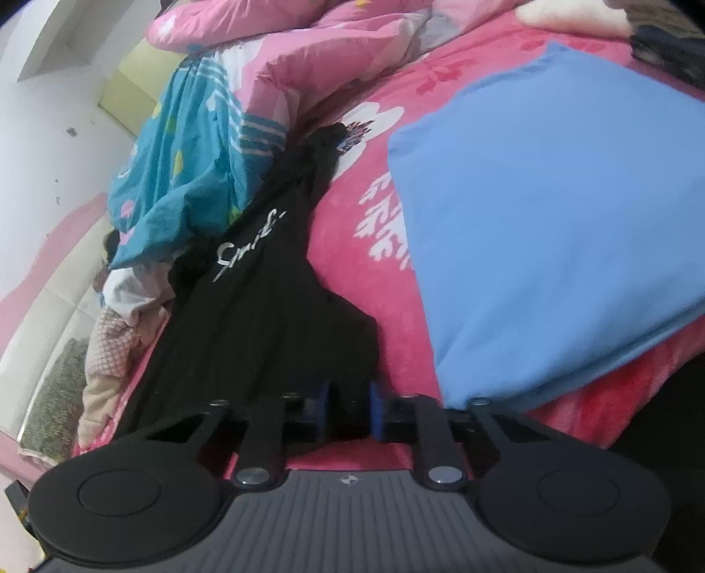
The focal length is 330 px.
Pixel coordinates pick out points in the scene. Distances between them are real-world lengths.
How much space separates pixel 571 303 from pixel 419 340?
7.6 cm

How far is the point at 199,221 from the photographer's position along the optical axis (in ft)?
1.776

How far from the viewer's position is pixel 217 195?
0.546m

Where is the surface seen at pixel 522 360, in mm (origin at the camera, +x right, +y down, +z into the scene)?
(61, 21, 105)

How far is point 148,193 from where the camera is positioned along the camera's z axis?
0.751m

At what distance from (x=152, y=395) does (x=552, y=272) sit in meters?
0.453

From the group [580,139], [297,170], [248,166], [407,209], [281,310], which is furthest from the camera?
[248,166]

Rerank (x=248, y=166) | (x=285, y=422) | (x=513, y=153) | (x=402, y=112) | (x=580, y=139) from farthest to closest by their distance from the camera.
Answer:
(x=248, y=166) > (x=402, y=112) > (x=513, y=153) > (x=580, y=139) > (x=285, y=422)

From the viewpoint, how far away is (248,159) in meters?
0.530

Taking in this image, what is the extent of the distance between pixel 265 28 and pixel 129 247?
618mm

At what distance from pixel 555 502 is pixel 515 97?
0.264 meters

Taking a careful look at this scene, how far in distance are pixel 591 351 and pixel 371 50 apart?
25.21 inches

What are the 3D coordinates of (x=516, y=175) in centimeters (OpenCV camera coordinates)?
(9.0, -7.0, 15.4)

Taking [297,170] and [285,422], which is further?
[297,170]

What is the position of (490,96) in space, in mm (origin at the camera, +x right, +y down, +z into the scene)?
(117, -174, 218)

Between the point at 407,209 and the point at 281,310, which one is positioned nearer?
the point at 407,209

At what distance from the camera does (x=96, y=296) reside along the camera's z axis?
110.8 centimetres

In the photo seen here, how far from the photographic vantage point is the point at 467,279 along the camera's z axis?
0.473ft

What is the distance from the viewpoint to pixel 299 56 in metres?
0.461

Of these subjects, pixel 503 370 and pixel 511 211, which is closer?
pixel 503 370

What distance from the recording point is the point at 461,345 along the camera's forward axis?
129mm

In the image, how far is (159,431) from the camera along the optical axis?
0.229 ft

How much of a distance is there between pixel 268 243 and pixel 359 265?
0.179 m
